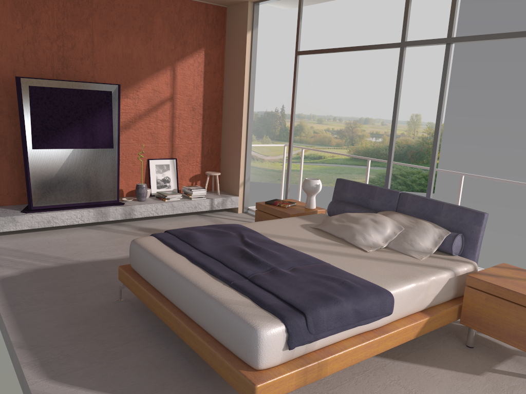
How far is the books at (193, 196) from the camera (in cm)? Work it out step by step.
Endpoints: (183, 195), (206, 197)
Real size ≈ 34.8 cm
Size in pixels = √((206 − 183)² + (197 − 195)²) = 23 px
Focal length ≈ 460 px
Depth = focal length × real size ÷ size in pixels = 460 × 34.8 ÷ 23 = 696.0 cm
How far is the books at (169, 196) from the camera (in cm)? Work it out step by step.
Endpoints: (157, 195), (182, 196)
Real size ≈ 35.5 cm
Size in pixels = √((182 − 157)² + (196 − 195)²) = 25 px
Depth = focal length × real size ÷ size in pixels = 460 × 35.5 ÷ 25 = 653.2 cm
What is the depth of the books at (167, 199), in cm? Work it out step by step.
Endpoints: (156, 198), (181, 199)
Real size ≈ 35.9 cm
Size in pixels = √((181 − 156)² + (199 − 198)²) = 25 px
Depth = focal length × real size ÷ size in pixels = 460 × 35.9 ÷ 25 = 660.6 cm
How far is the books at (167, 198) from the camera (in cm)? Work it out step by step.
Endpoints: (154, 196), (182, 197)
Real size ≈ 40.1 cm
Size in pixels = √((182 − 154)² + (197 − 196)²) = 28 px
Depth = focal length × real size ÷ size in pixels = 460 × 40.1 ÷ 28 = 658.8 cm
